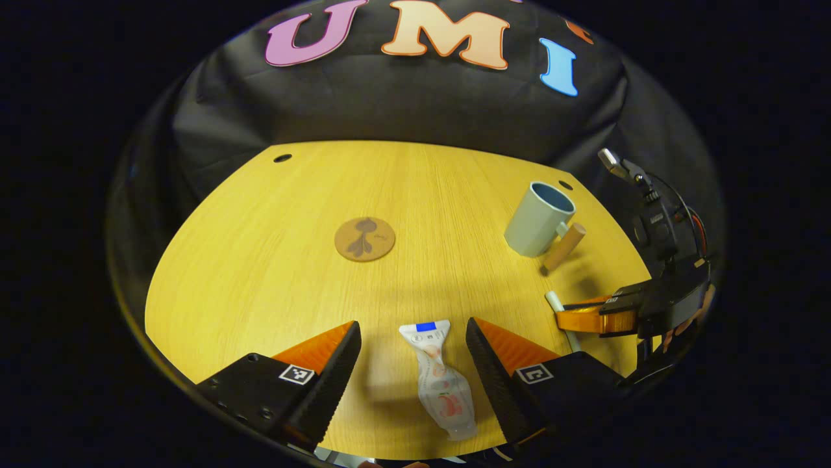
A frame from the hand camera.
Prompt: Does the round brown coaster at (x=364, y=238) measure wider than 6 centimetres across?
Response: Yes.

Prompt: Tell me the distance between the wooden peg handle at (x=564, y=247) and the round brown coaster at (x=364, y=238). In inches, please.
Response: 10.1 inches.

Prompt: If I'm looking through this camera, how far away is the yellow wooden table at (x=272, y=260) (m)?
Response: 0.230 metres.

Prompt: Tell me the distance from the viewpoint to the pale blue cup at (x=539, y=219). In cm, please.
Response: 23.8 centimetres.

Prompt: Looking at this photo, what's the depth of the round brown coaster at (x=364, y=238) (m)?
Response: 0.276 metres.

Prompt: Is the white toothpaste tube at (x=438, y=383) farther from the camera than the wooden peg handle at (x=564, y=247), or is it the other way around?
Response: The wooden peg handle.

